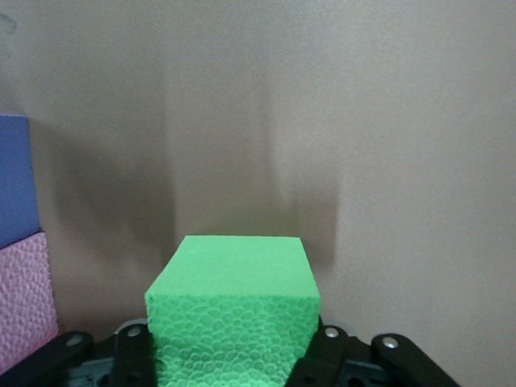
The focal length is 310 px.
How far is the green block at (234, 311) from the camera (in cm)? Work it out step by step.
Real size ~ 6.1 cm
Edges: (147, 311), (318, 311)
Size in pixels = 318 - 147 = 171 px
Distance = focal length * real size / size in pixels = 310 * 6.1 / 171 = 11.1 cm
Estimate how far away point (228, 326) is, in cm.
11.3
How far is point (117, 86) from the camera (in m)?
0.149
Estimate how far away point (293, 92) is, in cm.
14.8
